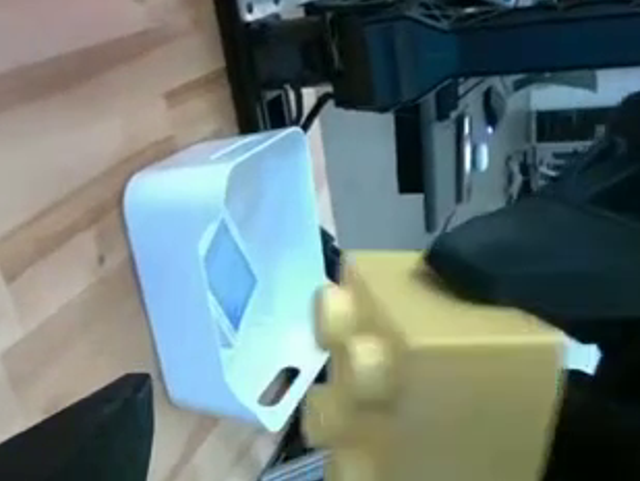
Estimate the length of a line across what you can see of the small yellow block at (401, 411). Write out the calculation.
True span ≈ 3.1 cm
Edges: (305, 399), (554, 431)
Apparent span = √((554 - 305)² + (431 - 399)²) = 251 px
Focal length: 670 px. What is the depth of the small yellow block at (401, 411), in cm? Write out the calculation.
Depth = focal length × true span / apparent span = 670 × 3.1 / 251 = 8.3 cm
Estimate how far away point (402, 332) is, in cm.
7.6
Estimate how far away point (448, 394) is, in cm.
7.6
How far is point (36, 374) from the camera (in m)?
0.372
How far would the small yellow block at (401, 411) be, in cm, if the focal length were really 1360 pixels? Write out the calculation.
Depth = focal length × true span / apparent span = 1360 × 3.1 / 251 = 16.8 cm
